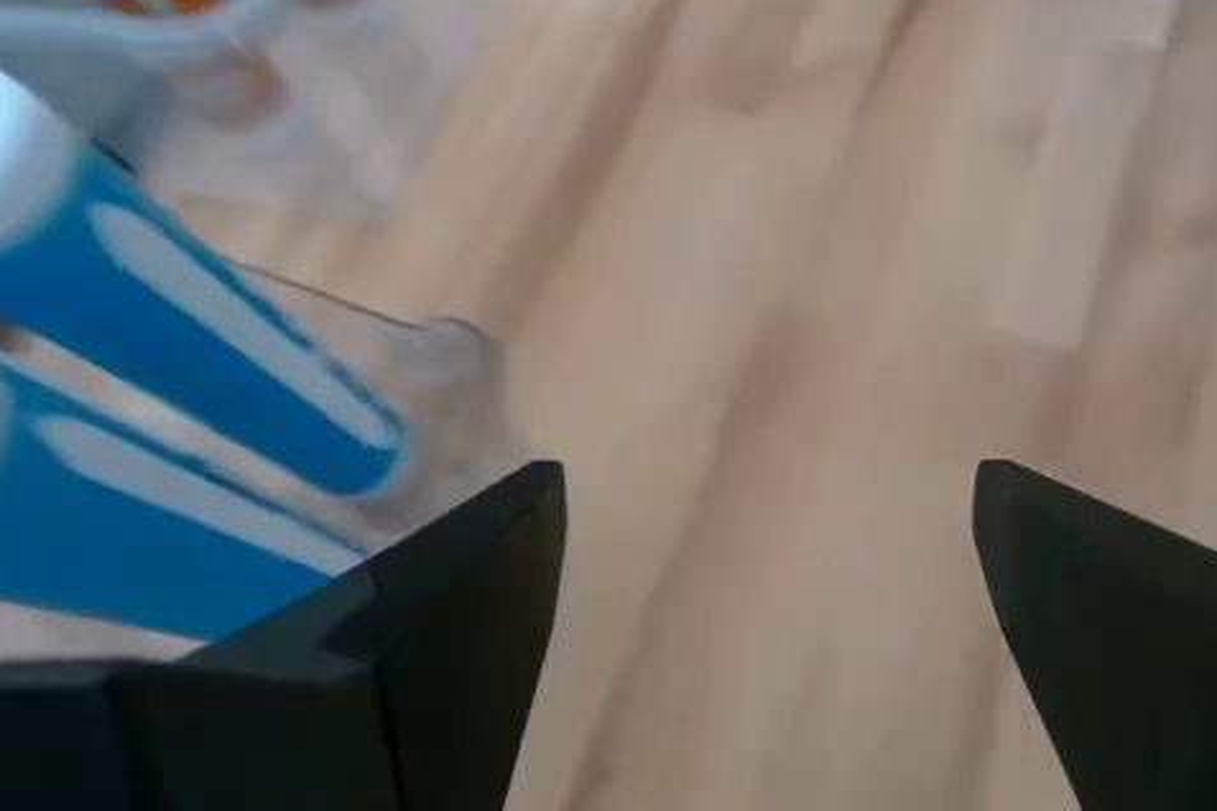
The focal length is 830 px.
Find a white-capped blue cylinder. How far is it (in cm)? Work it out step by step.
Location: (49, 513)
Opposite edges: (43, 604), (124, 426)
Span in pixels = √((124 − 43)² + (604 − 426)²) = 196 px
Actual span ≈ 4.5 cm
Depth = focal length × actual span ÷ span in pixels = 830 × 4.5 ÷ 196 = 19.1 cm
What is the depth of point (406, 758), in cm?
6.2
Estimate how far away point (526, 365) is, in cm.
39.6
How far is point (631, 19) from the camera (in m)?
0.491
